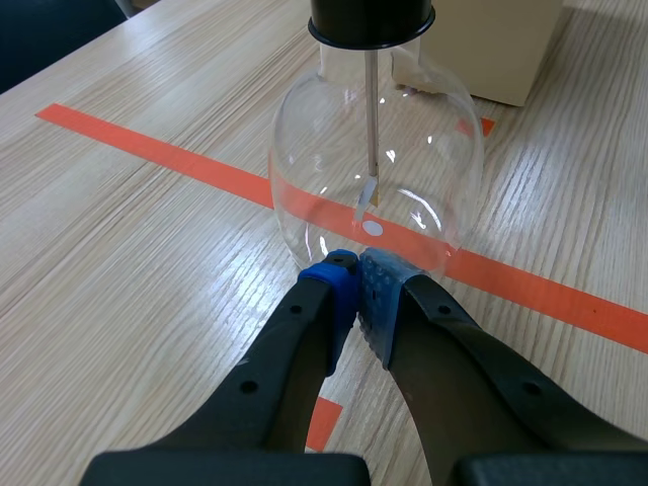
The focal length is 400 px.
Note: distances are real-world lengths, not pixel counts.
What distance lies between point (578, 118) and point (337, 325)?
0.243m

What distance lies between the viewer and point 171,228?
9.24 inches

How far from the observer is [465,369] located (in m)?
0.085

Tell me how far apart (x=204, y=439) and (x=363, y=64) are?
4.37 inches

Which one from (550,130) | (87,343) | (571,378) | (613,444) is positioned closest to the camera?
(613,444)

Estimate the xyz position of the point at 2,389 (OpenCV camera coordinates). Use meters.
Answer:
(-0.151, 0.064, 0.184)

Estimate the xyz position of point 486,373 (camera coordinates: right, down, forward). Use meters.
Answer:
(0.031, 0.024, 0.078)

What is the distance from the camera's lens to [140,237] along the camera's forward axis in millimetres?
232

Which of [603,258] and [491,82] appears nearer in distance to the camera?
[603,258]

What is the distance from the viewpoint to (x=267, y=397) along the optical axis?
0.236ft

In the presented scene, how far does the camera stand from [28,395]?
0.181 meters

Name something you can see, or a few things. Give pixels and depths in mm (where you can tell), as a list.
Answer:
- little foil leaf [366, 195]
- cardboard box [495, 51]: 253 mm
- thin rod [372, 91]: 126 mm

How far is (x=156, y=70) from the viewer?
351mm

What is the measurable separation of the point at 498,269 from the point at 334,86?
4.94 inches

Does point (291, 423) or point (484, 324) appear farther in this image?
point (484, 324)

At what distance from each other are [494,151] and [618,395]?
0.504 ft

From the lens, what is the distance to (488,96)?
0.277 metres

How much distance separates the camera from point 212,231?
23.0cm
